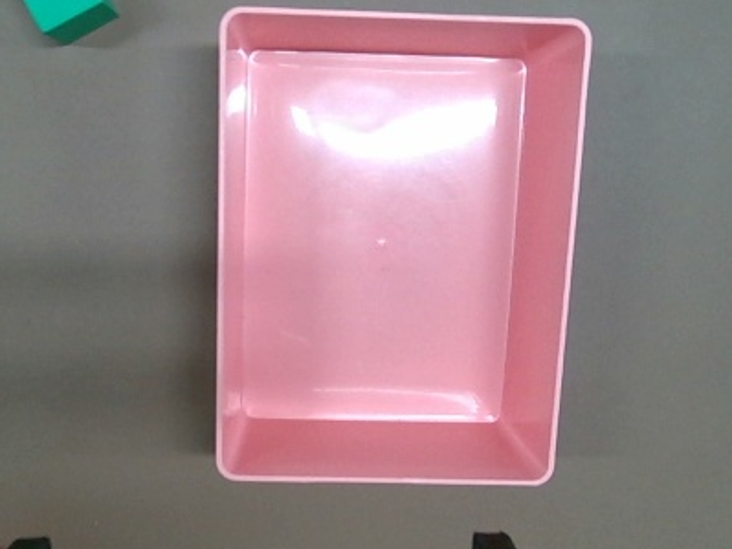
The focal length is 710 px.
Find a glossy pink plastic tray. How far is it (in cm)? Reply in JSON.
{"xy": [402, 145], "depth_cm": 56.3}
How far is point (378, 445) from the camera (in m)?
0.560
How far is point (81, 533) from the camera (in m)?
0.617
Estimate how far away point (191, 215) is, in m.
0.571
